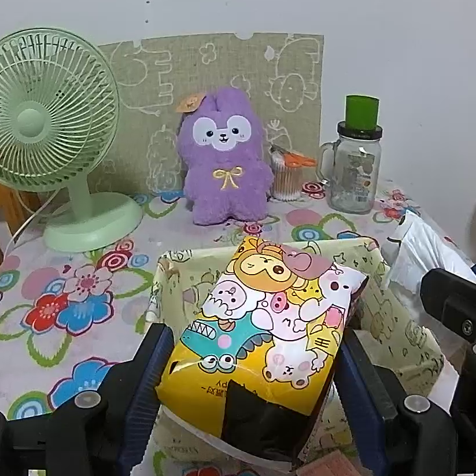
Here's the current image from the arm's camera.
Q: Splitting the photo down the middle, which half would be safe to throw away if the green desk fan is needed, right or left?
A: Right
Q: The arm must reach the green desk fan, starting from the purple plush toy; which direction across the image is that, left or right?
A: Left
